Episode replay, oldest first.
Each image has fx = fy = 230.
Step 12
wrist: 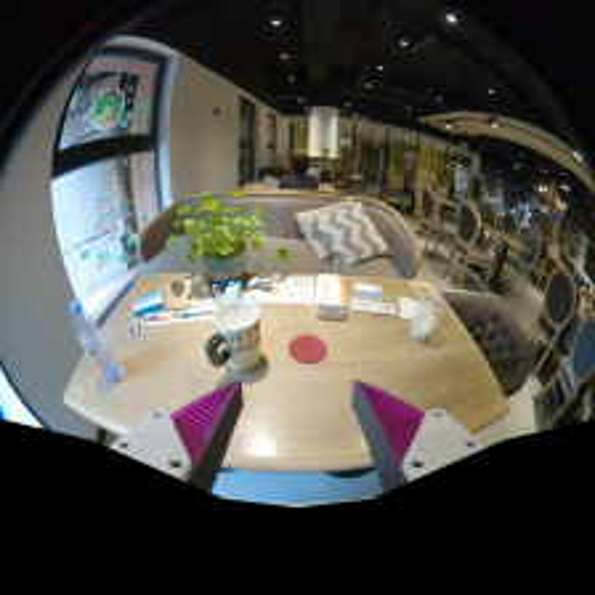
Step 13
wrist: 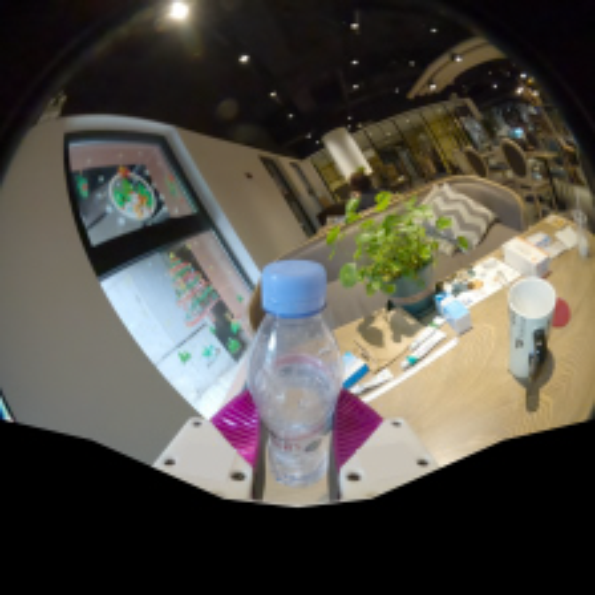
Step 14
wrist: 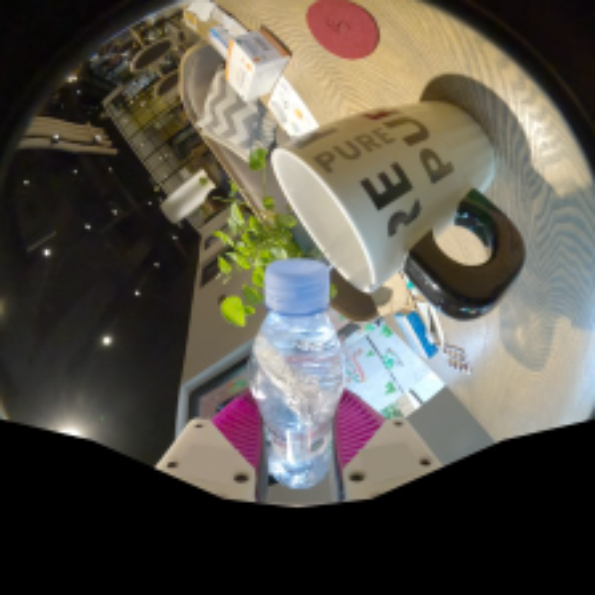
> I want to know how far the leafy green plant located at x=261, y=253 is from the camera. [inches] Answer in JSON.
{"answer_in": 15.1}
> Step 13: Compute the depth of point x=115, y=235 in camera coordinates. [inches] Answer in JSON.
{"answer_in": 33.2}
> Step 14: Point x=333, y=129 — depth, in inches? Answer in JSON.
{"answer_in": 3.2}
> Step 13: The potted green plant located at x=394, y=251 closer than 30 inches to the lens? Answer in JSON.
{"answer": true}
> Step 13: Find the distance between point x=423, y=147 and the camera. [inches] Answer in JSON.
{"answer_in": 177.2}
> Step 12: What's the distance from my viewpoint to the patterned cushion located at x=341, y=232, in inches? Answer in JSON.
{"answer_in": 54.6}
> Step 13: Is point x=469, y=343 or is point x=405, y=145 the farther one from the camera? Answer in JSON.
{"answer": "point x=405, y=145"}
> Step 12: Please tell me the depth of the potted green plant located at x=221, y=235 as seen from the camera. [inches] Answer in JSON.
{"answer_in": 24.0}
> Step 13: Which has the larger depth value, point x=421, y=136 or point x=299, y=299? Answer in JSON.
{"answer": "point x=421, y=136"}
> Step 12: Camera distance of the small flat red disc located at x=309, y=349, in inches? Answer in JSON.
{"answer_in": 21.0}
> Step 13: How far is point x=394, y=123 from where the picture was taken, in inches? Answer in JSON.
{"answer_in": 173.7}
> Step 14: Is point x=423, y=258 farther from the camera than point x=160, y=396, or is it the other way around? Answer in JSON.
{"answer": "point x=160, y=396"}
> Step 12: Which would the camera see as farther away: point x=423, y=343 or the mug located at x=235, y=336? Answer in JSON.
{"answer": "point x=423, y=343"}
